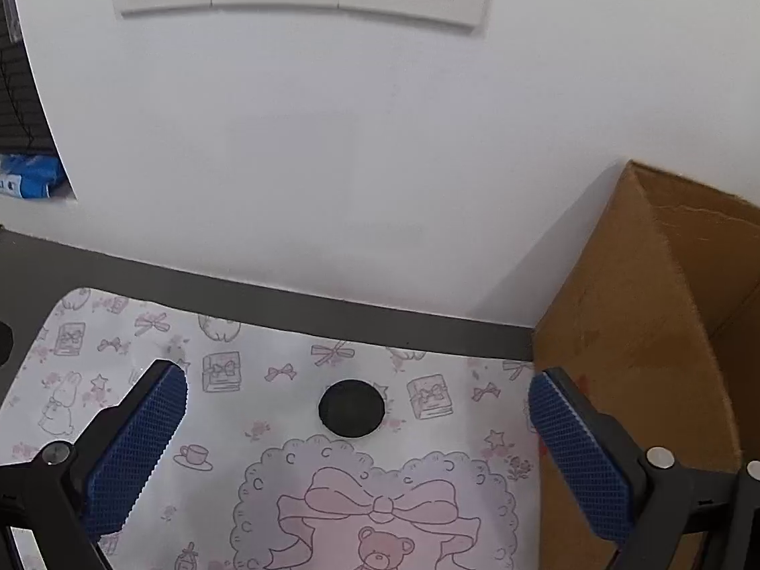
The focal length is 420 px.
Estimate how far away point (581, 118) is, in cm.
24.0
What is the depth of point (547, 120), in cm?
24.7
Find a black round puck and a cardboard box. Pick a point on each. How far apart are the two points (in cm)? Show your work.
Black round puck: pixel (352, 407), depth ~ 32.6 cm
Cardboard box: pixel (695, 270), depth ~ 29.9 cm
Offset across the image ~ 34.6 cm
Depth offset = 32.6 - 29.9 = 2.7 cm
Distance = sqrt(offset across the image**2 + depth offset**2) = sqrt(34.6**2 + 2.7**2) = 34.7 cm
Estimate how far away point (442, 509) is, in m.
0.277
